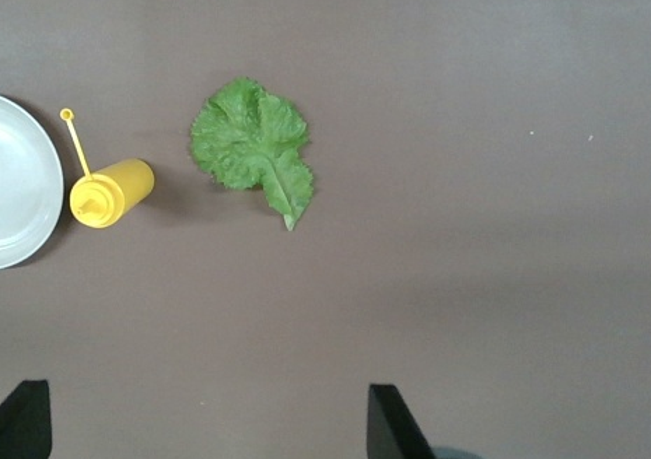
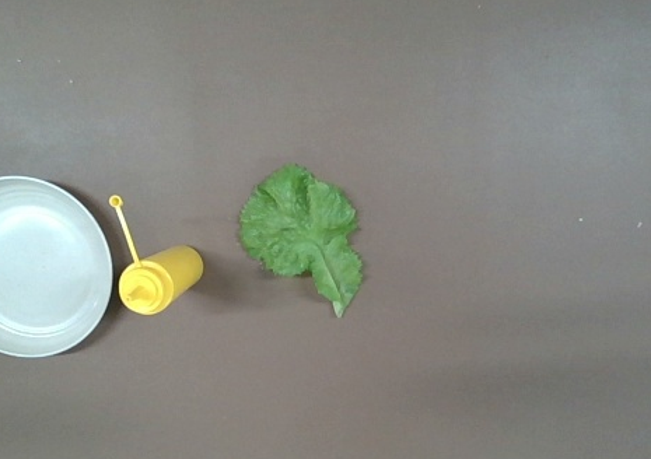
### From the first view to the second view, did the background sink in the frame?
yes

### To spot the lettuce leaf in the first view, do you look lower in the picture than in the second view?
no

